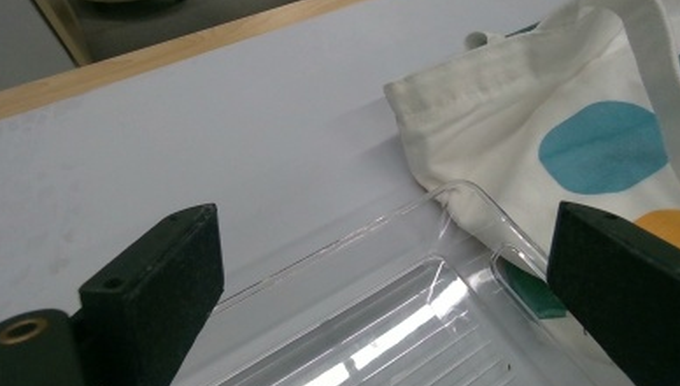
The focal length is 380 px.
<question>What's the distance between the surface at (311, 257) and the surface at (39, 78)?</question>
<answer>It comes to 137.0 centimetres.</answer>
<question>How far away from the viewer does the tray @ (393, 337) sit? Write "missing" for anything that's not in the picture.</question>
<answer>21.4 centimetres from the camera.</answer>
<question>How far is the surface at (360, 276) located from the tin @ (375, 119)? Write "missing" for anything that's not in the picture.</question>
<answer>missing</answer>
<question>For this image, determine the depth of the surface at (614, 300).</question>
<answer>It's about 7.6 centimetres away.</answer>
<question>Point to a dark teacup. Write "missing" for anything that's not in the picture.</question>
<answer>missing</answer>
